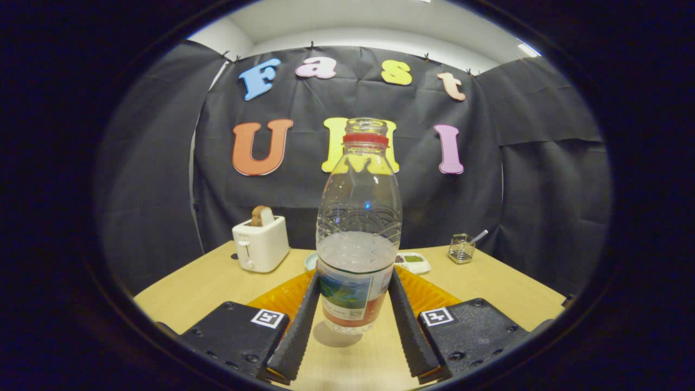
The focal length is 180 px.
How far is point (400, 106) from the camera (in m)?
0.794
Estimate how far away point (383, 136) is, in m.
0.108
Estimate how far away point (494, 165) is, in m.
0.847
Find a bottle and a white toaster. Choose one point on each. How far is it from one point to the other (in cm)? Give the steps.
Bottle: pixel (360, 210), depth ~ 10.3 cm
White toaster: pixel (261, 243), depth ~ 45.6 cm
Offset across the image ~ 29.7 cm
Depth offset = 45.6 - 10.3 = 35.3 cm
Straight-line distance = sqrt(offset across the image**2 + depth offset**2) = sqrt(29.7**2 + 35.3**2) = 46.1 cm
